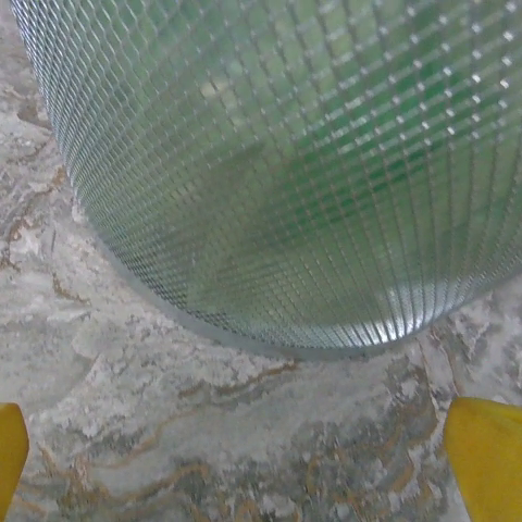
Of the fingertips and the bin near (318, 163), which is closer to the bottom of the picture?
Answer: the fingertips
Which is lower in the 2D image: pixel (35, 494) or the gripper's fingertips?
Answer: pixel (35, 494)
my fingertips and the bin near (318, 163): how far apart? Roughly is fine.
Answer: 2 in
